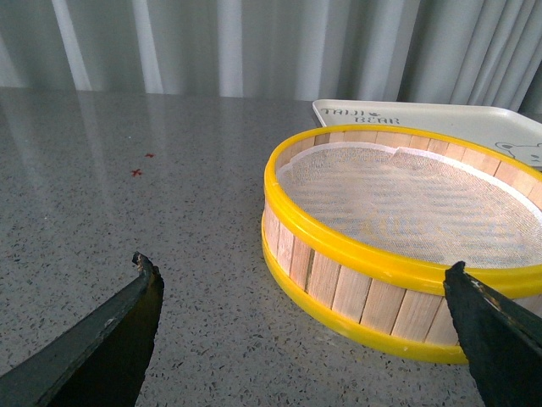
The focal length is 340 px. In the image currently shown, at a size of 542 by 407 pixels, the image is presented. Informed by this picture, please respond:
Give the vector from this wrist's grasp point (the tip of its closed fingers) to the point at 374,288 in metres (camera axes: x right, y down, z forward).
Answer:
(0.047, 0.022, 0.080)

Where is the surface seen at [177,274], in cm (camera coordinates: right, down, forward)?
(-6.8, 4.8, 24.7)

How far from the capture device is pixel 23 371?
0.061 m

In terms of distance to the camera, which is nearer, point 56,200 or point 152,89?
point 56,200

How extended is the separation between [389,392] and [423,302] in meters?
0.053

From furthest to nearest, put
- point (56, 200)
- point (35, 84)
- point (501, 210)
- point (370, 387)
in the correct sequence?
point (35, 84)
point (56, 200)
point (501, 210)
point (370, 387)

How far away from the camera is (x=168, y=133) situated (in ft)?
1.601

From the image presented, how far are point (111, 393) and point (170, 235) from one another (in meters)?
0.219

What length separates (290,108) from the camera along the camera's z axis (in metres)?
0.634

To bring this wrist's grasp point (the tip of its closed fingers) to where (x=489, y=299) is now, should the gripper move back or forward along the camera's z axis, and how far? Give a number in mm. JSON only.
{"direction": "back", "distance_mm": 19}

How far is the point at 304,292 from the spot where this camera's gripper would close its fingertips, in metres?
0.120

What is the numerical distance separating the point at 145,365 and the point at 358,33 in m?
0.691

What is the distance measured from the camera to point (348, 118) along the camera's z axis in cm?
59.7

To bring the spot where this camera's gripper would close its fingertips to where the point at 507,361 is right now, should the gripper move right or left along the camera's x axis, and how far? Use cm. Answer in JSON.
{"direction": "right", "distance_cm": 4.6}

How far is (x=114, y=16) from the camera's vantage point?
613 mm

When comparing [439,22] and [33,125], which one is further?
[439,22]

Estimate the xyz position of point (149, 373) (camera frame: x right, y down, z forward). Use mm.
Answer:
(-66, 90, 182)

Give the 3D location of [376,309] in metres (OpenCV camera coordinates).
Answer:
(0.059, 0.056, 0.187)

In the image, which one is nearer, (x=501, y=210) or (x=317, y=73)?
(x=501, y=210)

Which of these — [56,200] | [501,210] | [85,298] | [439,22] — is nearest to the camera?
[85,298]

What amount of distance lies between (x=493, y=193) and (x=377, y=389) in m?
0.215

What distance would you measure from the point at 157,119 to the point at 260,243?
358mm

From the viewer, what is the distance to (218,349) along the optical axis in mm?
197

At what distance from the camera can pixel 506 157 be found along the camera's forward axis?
11.51 inches

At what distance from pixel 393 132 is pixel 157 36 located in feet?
1.579

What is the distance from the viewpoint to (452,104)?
692mm

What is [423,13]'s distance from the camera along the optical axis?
615 millimetres
